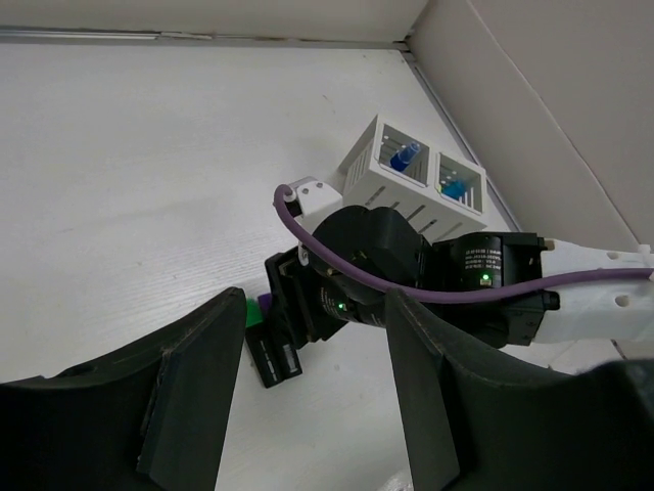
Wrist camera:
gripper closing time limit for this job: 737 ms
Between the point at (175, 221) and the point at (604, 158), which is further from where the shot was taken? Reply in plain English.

As for the point at (604, 158) and the point at (175, 221), the farther away is the point at (604, 158).

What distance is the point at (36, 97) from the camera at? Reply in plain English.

From where the picture was taken, the point at (36, 97) is about 19.1 inches away.

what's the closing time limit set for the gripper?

737 ms

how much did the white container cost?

i can't tell its price from a photo.

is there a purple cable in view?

yes, a purple cable runs along the robot arm.

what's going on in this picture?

a black and white robot arm with a purple cable reaches over a pale surface near a white two-compartment container, with dark gripper fingers in the foreground.

